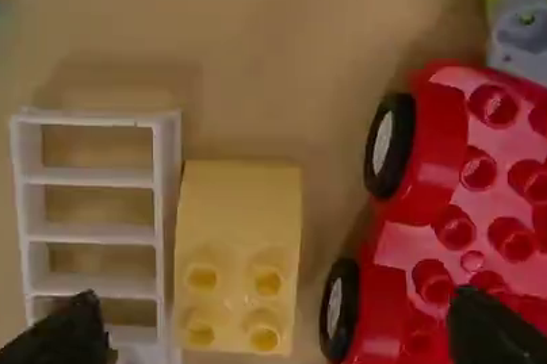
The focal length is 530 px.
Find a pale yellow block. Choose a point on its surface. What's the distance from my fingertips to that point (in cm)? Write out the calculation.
Where the fingertips would meet: pixel (278, 317), depth ≈ 9.5 cm
Pale yellow block: pixel (238, 255), depth ≈ 13.5 cm
Forward = object depth − fingertip depth = 13.5 − 9.5 = 4.0 cm
Right of the fingertips ≈ -1.0 cm
Down from the fingertips ≈ -0.1 cm
Straight-line distance = √(forward² + right² + down²) = √(4.0² + (-1.0)² + (-0.1)²) = 4.1 cm
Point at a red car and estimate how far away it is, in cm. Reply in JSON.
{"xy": [461, 229], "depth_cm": 13.3}
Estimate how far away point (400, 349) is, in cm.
13.4
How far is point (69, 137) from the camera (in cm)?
14.9
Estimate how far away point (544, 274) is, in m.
0.14
